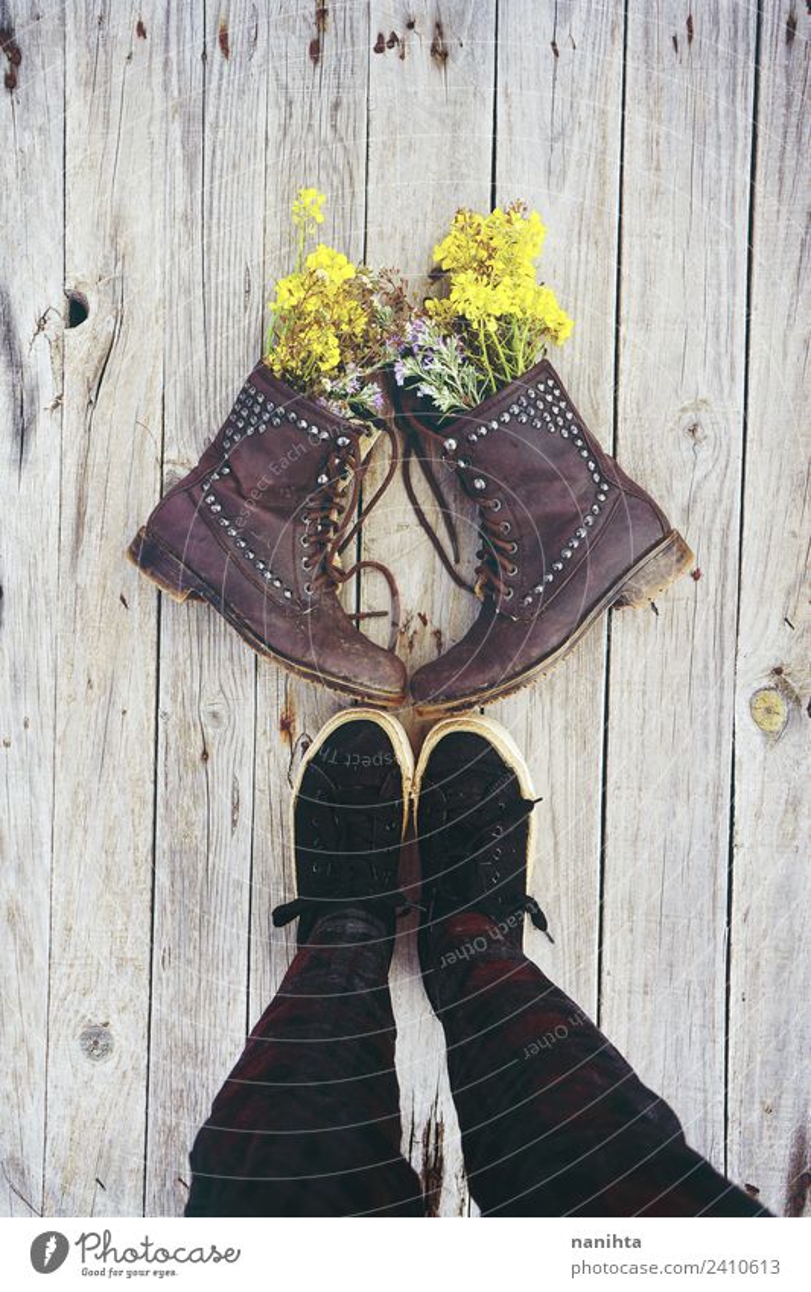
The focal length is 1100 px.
In real life, the pair of leather boots at <312, 505> is about 46.0 cm long.
Side to side, the width of the black sneaker at <475, 830> is about 10.0 cm.
To fit around the wildflower bouquet at <332, 320>, the fingers should spread 11.4 cm.
Checking the pair of leather boots at <312, 505> against the dark plaid trousers at <501, 1094>, the farther from the camera turns out to be the pair of leather boots.
Going straight from the dark plaid trousers at <501, 1094> to the pair of leather boots at <312, 505> covers 48.4 cm.
